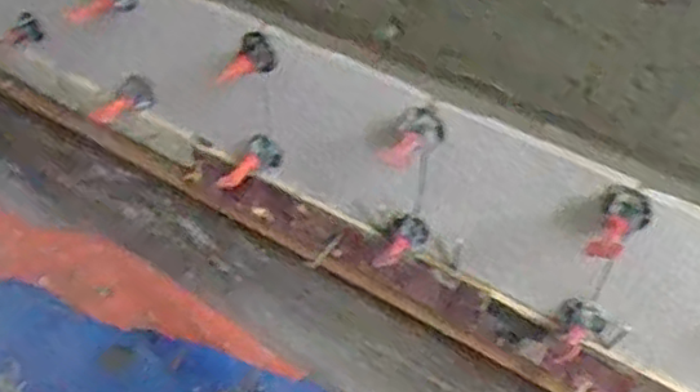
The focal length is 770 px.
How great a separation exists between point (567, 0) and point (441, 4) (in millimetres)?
90

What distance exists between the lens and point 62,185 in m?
1.052

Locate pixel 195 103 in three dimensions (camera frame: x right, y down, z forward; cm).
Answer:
(-14.4, -8.5, 73.0)

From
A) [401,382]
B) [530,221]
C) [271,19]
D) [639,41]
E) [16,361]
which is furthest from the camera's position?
[16,361]

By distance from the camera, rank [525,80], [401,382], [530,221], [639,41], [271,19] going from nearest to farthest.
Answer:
[639,41] < [525,80] < [530,221] < [271,19] < [401,382]

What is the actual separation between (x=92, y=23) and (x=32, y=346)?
50.4 centimetres

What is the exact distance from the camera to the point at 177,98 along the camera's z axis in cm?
73.8

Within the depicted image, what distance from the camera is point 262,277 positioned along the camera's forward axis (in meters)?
0.910

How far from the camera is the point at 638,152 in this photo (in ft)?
1.579

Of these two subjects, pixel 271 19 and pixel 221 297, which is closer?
pixel 271 19

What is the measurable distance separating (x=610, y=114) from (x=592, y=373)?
22.3 cm

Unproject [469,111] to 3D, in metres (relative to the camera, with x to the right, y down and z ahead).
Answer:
(0.081, -0.057, 0.529)

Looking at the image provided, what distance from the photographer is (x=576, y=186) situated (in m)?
0.514

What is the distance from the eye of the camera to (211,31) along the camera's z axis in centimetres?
68.9

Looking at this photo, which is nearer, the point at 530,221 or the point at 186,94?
the point at 530,221

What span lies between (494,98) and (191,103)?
12.67 inches

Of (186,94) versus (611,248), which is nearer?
(611,248)

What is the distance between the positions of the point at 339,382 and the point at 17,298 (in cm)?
45.4

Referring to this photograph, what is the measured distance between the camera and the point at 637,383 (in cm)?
56.4

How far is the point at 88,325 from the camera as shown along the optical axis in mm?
1042

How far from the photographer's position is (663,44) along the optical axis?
0.437 meters

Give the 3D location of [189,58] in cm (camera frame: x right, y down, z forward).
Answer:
(-14.5, -12.3, 70.8)

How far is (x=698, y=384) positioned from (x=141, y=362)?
71.7 centimetres
